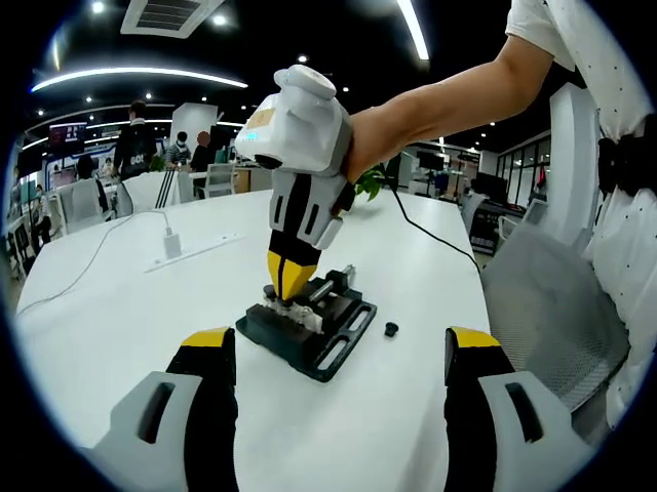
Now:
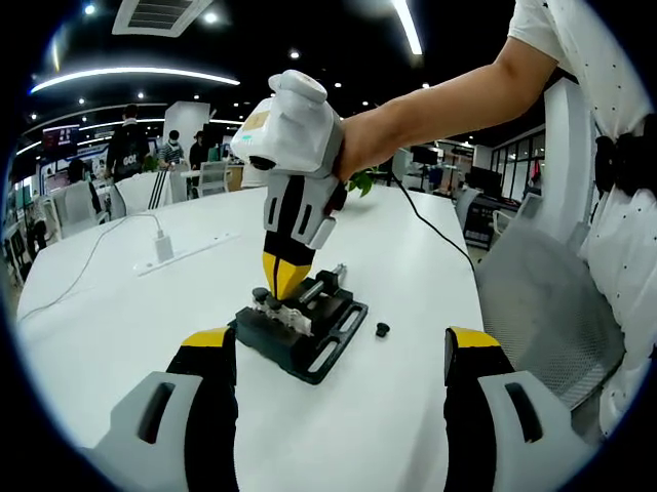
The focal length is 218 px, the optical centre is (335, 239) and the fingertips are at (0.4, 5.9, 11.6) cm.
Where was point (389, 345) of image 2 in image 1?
[398, 345]
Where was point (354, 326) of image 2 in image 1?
[363, 325]
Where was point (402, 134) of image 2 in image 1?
[410, 131]
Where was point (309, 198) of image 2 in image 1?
[316, 197]
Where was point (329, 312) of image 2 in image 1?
[338, 311]
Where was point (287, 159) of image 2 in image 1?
[294, 157]
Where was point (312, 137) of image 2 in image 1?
[320, 135]
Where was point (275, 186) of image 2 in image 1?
[281, 184]
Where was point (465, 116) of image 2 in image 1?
[470, 112]
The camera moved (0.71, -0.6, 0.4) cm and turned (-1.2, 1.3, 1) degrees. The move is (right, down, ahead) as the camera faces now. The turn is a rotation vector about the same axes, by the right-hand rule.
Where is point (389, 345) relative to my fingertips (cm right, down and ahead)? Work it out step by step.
Same point in image 1: (398, 345)
Lens distortion: too large to triangulate
Depth by eye ≈ 23.9 cm
Right of the camera ≈ 6.6 cm
Down from the camera ≈ 13.2 cm
From the fingertips = (right, down, depth) - fingertips = (6.6, 13.2, 23.9) - (0.4, 5.9, 11.6) = (6.2, 7.3, 12.3) cm
Is that point where the fingertips would close? no
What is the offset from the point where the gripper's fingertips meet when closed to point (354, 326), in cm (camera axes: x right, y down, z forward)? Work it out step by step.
Same point in image 1: (363, 325)
Lens distortion: small
With the camera's turn undone = (363, 325) rotated by (1.2, -1.3, -1) degrees = (359, 319)
Parallax in y = 319 - 326 = -7 px, too small to triangulate
Depth by eye ≈ 26.3 cm
Right of the camera ≈ 2.4 cm
Down from the camera ≈ 11.2 cm
From the fingertips = (right, down, depth) - fingertips = (2.4, 11.2, 26.3) - (0.4, 5.9, 11.6) = (2.0, 5.3, 14.7) cm
Is that point where the fingertips would close? no
